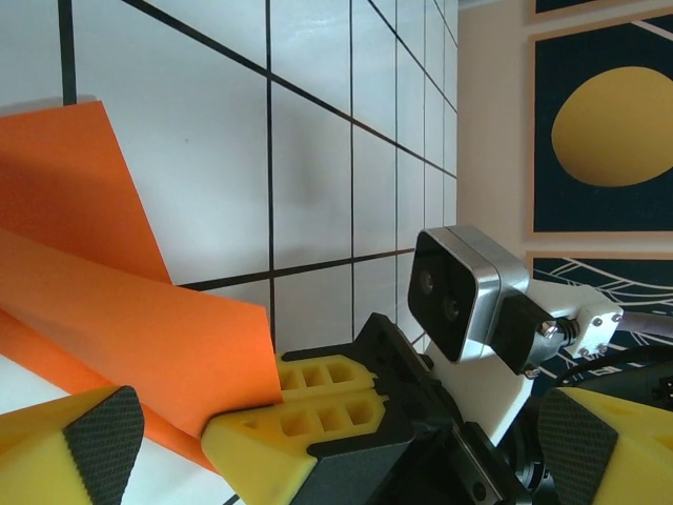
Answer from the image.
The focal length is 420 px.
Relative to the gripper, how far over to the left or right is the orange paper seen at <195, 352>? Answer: Approximately 4.4 cm to the left.
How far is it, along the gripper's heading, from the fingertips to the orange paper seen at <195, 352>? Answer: 3.0 cm.
